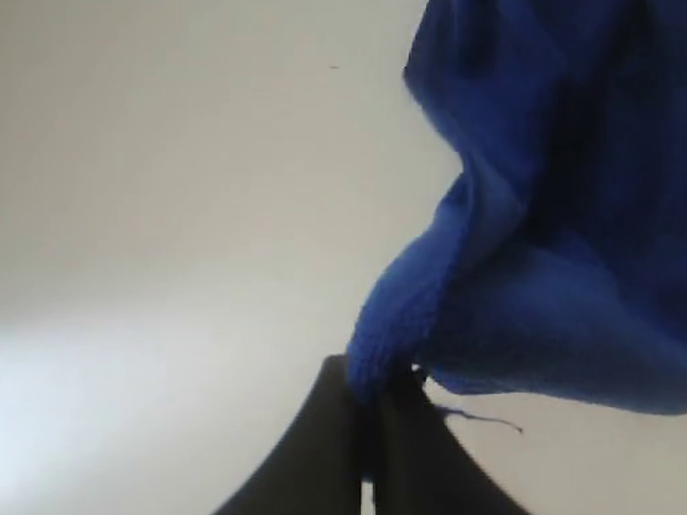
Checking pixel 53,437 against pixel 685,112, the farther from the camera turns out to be pixel 53,437.
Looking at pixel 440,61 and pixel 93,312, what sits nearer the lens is pixel 440,61.
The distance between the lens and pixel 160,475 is 17 in.
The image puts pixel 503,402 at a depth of 12 in.
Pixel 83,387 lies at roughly 19 in from the camera.
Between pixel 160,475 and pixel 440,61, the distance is 12 in.
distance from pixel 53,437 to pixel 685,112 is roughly 18 in
